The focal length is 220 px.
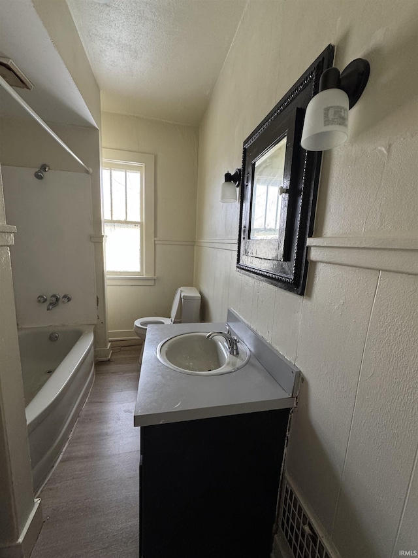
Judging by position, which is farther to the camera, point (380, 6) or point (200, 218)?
point (200, 218)

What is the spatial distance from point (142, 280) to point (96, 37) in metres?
2.11

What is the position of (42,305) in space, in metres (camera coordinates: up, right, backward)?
(-0.26, -1.62, -2.17)

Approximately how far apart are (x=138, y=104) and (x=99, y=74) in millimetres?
458

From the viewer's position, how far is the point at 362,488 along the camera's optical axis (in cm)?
58

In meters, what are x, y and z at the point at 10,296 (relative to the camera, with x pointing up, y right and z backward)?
(-0.07, -0.77, -0.86)

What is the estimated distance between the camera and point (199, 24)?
55.1 inches

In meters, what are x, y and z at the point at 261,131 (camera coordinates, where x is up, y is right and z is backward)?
(0.70, 0.25, -1.06)

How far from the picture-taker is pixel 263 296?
1.07 metres

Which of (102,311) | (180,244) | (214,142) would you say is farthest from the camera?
(180,244)

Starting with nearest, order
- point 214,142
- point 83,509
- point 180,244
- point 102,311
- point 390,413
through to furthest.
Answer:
point 390,413 < point 83,509 < point 214,142 < point 102,311 < point 180,244

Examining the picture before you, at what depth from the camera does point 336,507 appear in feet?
2.16

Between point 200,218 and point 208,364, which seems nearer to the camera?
point 208,364

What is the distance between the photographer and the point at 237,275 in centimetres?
139

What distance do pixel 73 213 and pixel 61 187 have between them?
0.80ft

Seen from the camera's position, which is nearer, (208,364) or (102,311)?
(208,364)

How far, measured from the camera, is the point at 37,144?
1986 millimetres

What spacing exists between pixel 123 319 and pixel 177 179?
1.88m

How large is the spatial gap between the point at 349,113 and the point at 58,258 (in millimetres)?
2412

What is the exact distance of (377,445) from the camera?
0.54m

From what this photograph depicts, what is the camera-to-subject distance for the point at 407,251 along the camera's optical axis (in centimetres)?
47

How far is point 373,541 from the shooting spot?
544 millimetres

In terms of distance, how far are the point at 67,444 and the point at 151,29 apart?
2752 millimetres
